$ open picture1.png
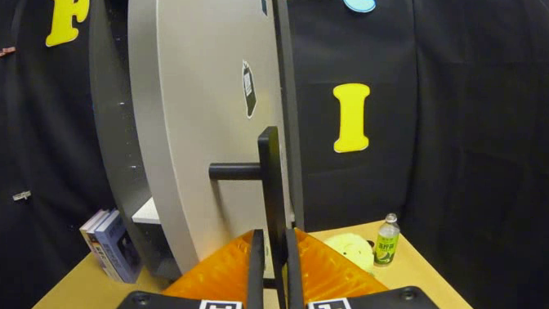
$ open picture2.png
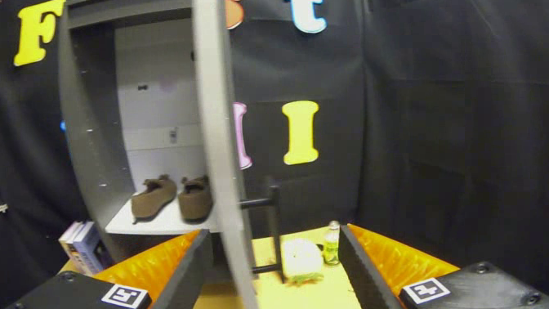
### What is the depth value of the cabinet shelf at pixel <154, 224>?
~62.6 centimeters

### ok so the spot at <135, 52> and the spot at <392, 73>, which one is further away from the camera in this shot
The spot at <392, 73>

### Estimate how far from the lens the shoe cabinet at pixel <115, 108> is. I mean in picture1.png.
~50.5 centimeters

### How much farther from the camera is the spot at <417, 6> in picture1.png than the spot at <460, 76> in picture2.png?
17.7 centimeters

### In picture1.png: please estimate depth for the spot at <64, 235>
~92.1 centimeters

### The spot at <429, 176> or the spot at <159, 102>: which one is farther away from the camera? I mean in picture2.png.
The spot at <429, 176>

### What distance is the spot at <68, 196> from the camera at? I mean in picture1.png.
~91.5 centimeters

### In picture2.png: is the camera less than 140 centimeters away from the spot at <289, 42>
Yep

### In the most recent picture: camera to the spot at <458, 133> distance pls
~82.7 centimeters

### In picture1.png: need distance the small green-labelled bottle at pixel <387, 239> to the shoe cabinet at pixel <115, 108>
~82.2 centimeters

